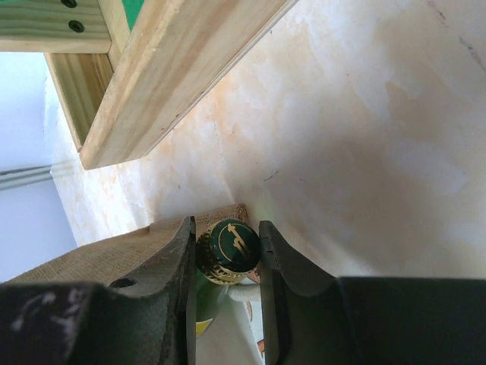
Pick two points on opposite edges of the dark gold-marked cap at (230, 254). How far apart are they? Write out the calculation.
True span ≈ 2.4 cm
Endpoints: (208, 229), (247, 272)
Span in the image = √((247 - 208)² + (272 - 229)²) = 58 px
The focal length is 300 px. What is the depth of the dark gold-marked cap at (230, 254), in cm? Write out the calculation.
Depth = focal length × true span / span in the image = 300 × 2.4 / 58 = 12.4 cm
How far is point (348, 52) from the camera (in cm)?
10.9
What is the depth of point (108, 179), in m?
0.385
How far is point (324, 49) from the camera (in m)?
0.116
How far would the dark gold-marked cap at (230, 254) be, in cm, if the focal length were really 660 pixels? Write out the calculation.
Depth = focal length × true span / span in the image = 660 × 2.4 / 58 = 27.3 cm
